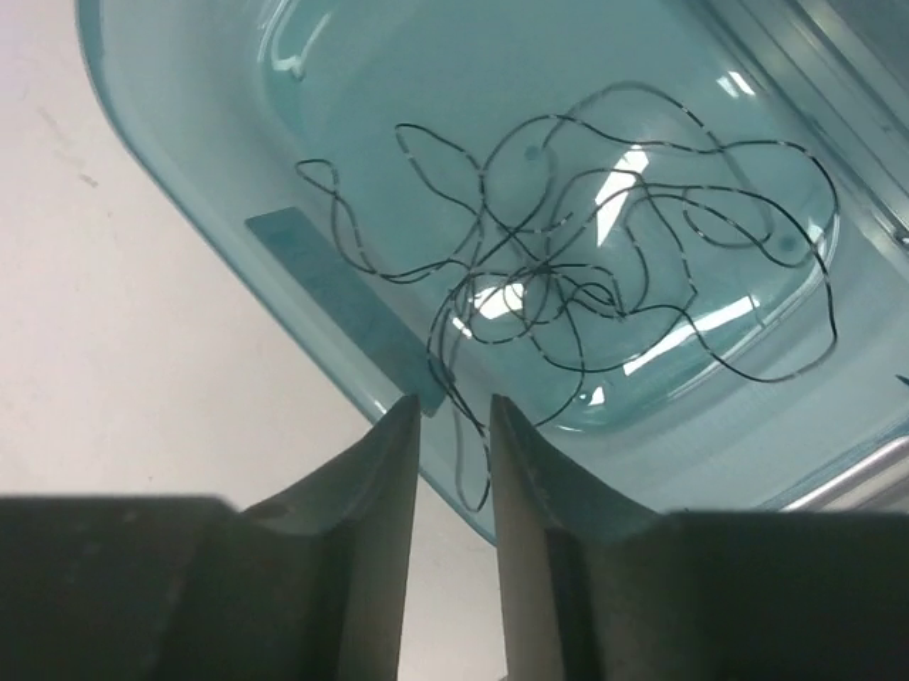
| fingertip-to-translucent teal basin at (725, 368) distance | 8.0 in |
